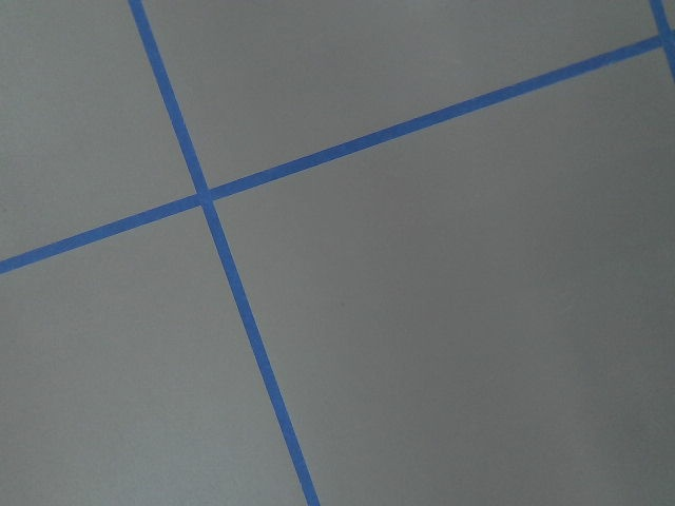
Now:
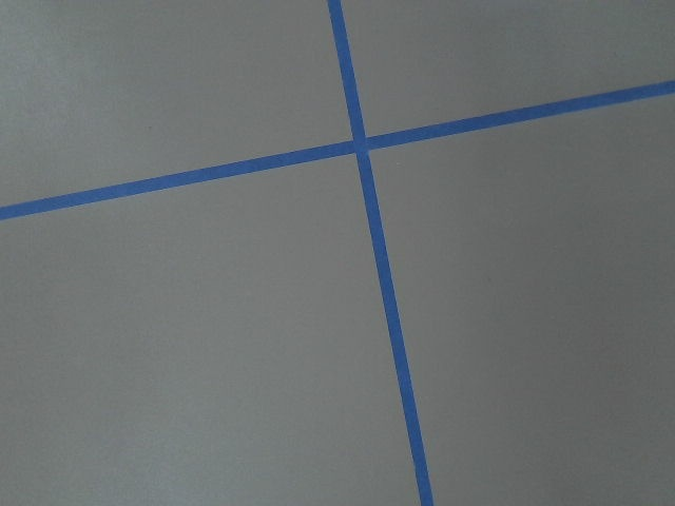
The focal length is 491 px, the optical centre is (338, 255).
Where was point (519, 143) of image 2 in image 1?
[352, 175]
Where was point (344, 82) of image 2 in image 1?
[179, 140]
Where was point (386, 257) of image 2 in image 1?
[245, 298]
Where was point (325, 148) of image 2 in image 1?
[171, 204]
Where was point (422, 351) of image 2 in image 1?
[292, 379]
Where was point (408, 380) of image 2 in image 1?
[283, 406]
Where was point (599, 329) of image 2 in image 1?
[451, 334]
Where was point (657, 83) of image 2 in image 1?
[473, 99]
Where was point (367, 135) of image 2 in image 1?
[210, 186]
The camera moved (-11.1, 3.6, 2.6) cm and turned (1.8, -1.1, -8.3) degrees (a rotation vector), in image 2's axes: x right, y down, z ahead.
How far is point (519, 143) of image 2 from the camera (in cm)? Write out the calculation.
Match in image 1: (352, 175)
Lens distortion: small
Without the rotation = (352, 175) rotated by (-1.8, 1.1, 8.3) degrees = (372, 194)
Parallax in x = 372 - 519 = -147 px
Pixels from centre = 372 - 338 = 34 px
Depth = (focal length * move right - pixels from centre * move ahead) / parallax = (491 * (-11.1) - 34 * 2.6) / (-147) = (-5450.1 - 88.4) / (-147) = -5538.5 / (-147) = 37.7 cm
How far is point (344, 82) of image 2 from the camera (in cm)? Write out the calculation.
Match in image 1: (179, 140)
Lens distortion: small
Without the rotation = (179, 140) rotated by (-1.8, 1.1, 8.3) degrees = (207, 136)
Parallax in x = 207 - 344 = -137 px
Pixels from centre = 207 - 338 = -131 px
Depth = (focal length * move right - pixels from centre * move ahead) / parallax = (491 * (-11.1) - (-131) * 2.6) / (-137) = (-5450.1 - (-340.6)) / (-137) = -5109.5 / (-137) = 37.3 cm
